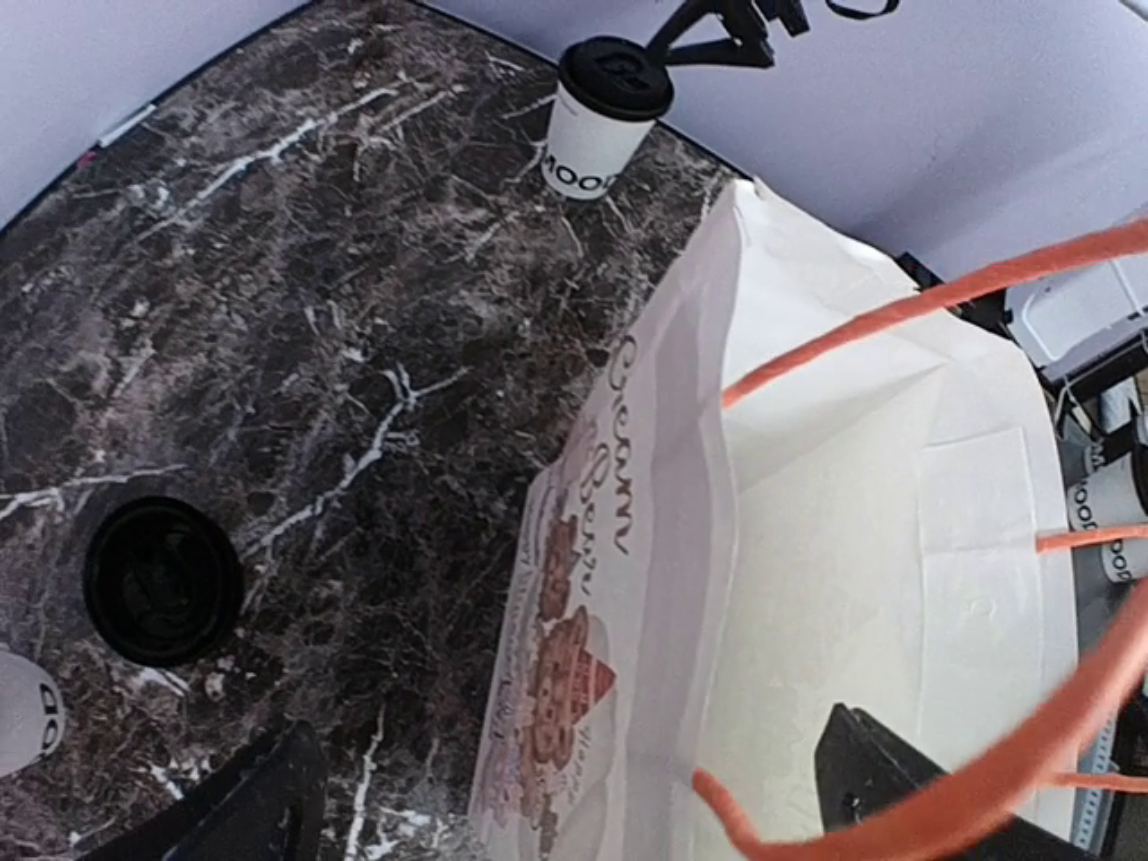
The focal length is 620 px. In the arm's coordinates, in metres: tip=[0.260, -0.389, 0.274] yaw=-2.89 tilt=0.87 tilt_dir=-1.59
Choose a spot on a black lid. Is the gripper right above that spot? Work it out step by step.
Black lid: pixel (162, 569)
Going straight down, the gripper lands at: (434, 707)
Gap right in the picture ≈ -0.157 m
Gap up in the picture ≈ 0.061 m
Picture right, in the arm's axes = (cos(yaw), sin(yaw)) = (cos(-2.89), sin(-2.89)) = (-0.969, -0.249)
Picture up, in the arm's axes = (-sin(yaw), cos(yaw)) = (0.249, -0.969)
Move = gap right * picture right + gap up * picture up = -0.157 * (-0.969, -0.249) + 0.061 * (0.249, -0.969) = (0.167, -0.020) m
Goal = tip + move = (0.260, -0.389) + (0.167, -0.020) = (0.427, -0.409) m
Distance to move = sqrt(0.167^2 + (-0.020)^2) = 0.168 m
Lined up (within 0.02 m)? 0.168 >= 0.02, so no
